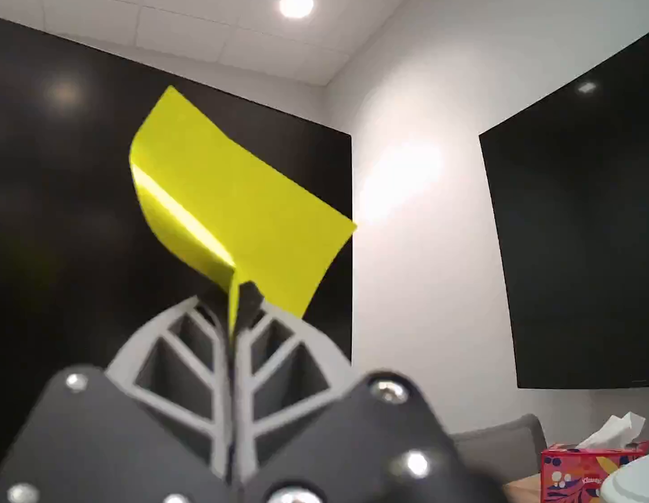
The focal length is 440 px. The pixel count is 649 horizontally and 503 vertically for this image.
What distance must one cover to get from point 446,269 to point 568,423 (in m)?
0.824

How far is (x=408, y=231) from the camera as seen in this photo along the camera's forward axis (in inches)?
94.70

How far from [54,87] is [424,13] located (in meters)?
2.498

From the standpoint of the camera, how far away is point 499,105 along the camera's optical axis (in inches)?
74.07

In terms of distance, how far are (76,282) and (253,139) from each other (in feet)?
0.663

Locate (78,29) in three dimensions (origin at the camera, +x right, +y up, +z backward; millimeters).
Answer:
(-1586, 1444, -2422)

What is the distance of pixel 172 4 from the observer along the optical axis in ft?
7.658

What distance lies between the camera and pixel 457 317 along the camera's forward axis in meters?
2.074

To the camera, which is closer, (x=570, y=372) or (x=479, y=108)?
(x=570, y=372)

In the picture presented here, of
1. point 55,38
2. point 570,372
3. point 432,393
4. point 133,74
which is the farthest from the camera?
point 432,393

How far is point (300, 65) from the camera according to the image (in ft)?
10.118

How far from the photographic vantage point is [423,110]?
232.0 cm

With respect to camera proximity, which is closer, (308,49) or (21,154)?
(21,154)

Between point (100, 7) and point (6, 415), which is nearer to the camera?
point (6, 415)

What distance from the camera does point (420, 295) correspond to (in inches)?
90.47

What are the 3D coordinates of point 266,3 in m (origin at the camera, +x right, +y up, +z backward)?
(-0.306, 1.477, -2.411)

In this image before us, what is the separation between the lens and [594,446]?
3.175ft

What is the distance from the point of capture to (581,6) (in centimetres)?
150.3

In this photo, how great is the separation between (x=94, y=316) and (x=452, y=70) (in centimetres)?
222.0

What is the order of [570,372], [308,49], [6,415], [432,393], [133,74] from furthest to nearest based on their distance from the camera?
[308,49] → [432,393] → [570,372] → [133,74] → [6,415]

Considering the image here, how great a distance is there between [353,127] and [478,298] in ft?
4.820

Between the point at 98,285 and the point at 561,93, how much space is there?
63.59 inches

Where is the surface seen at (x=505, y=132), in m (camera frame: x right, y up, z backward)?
(0.692, 0.436, -1.682)
